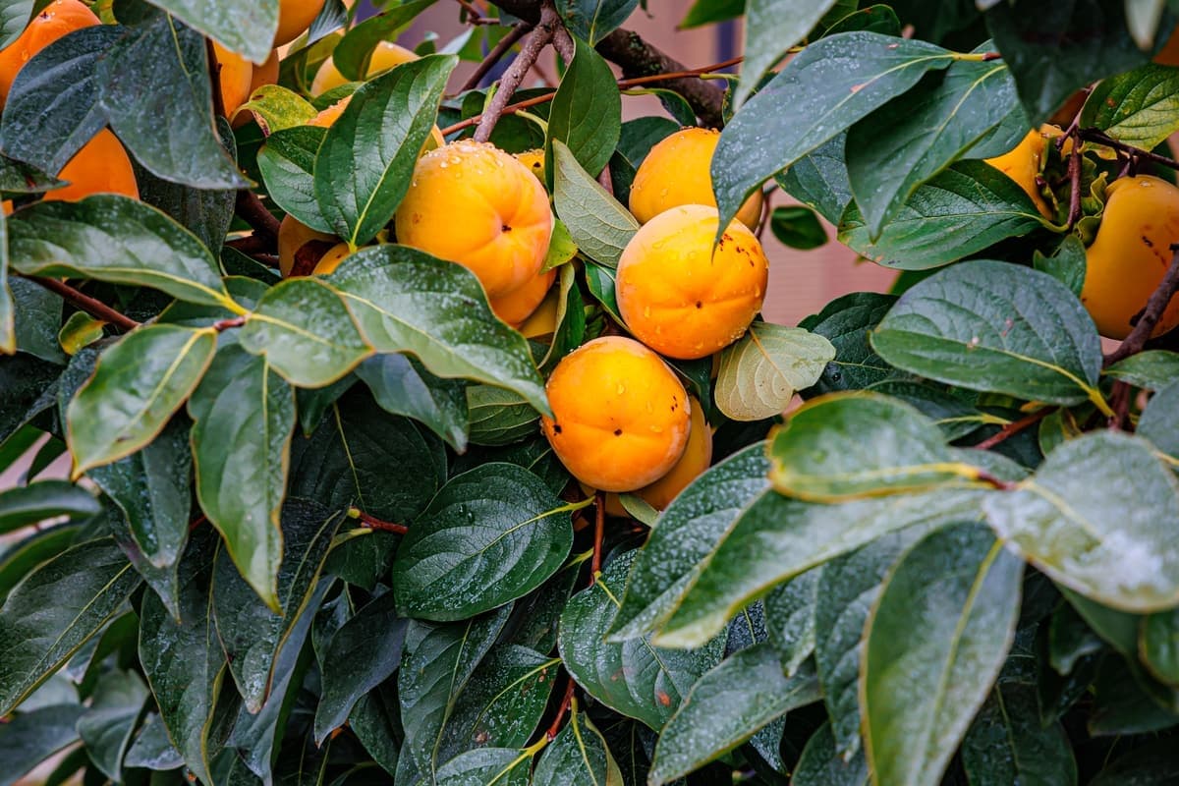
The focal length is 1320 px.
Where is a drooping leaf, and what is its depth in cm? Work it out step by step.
Position in the image: (479, 543)
Endpoints: (397, 597), (555, 496)
Size in pixels = sqrt((555 - 397)**2 + (597 - 496)**2) = 188 px
Actual size ~ 9.8 cm
Distance from the camera = focal length * actual size / size in pixels = 1320 * 9.8 / 188 = 68.8 cm
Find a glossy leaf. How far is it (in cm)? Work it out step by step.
Position in the image: (814, 107)
Endpoints: (712, 178), (922, 41)
Size in pixels = sqrt((922 - 712)**2 + (178 - 41)**2) = 251 px
Actual size ~ 11.3 cm
Distance from the camera = focal length * actual size / size in pixels = 1320 * 11.3 / 251 = 59.4 cm
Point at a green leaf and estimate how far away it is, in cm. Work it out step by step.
Position in the image: (797, 549)
Endpoints: (655, 639), (981, 490)
Size in pixels = sqrt((981 - 655)**2 + (639 - 490)**2) = 358 px
Actual size ~ 12.6 cm
Distance from the camera = focal length * actual size / size in pixels = 1320 * 12.6 / 358 = 46.5 cm
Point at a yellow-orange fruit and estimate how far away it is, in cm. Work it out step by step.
Position in the image: (477, 213)
Endpoints: (414, 167), (543, 263)
Size in pixels = sqrt((543 - 414)**2 + (263 - 167)**2) = 161 px
Actual size ~ 7.9 cm
Distance from the camera = focal length * actual size / size in pixels = 1320 * 7.9 / 161 = 64.8 cm
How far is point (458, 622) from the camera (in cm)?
69.3
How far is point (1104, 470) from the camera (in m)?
0.455
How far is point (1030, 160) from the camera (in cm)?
73.1
